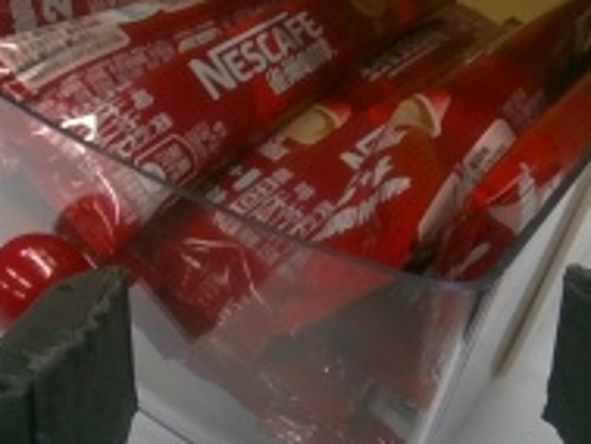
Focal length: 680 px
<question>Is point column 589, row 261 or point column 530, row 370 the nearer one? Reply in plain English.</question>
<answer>Point column 530, row 370 is closest.</answer>
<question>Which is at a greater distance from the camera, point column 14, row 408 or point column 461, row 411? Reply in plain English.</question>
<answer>point column 461, row 411</answer>
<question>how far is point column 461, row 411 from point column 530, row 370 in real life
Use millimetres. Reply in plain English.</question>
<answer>~24mm</answer>
